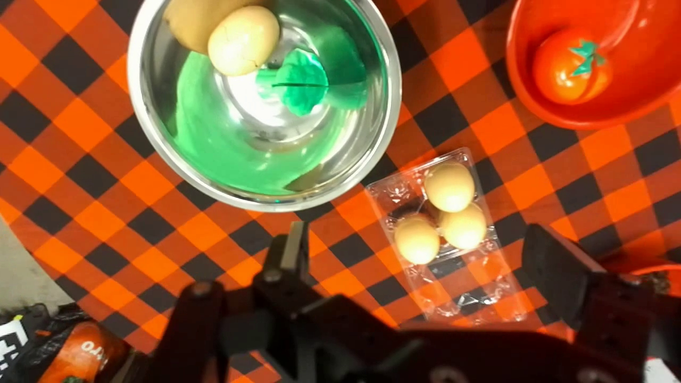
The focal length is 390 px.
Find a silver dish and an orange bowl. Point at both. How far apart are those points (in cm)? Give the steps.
Silver dish: pixel (255, 201), depth ≈ 33.7 cm
Orange bowl: pixel (651, 69), depth ≈ 32.7 cm
Offset across the image ≈ 35.2 cm
Depth offset = 33.7 - 32.7 = 1.0 cm
Total distance = sqrt(offset across the image^2 + depth offset^2) = sqrt(35.2^2 + 1.0^2) = 35.2 cm
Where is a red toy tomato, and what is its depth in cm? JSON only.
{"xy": [567, 66], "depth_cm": 30.4}
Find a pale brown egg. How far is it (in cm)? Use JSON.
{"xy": [245, 39], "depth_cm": 30.2}
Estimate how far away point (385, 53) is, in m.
0.274
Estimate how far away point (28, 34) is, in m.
0.339
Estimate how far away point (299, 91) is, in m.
0.317
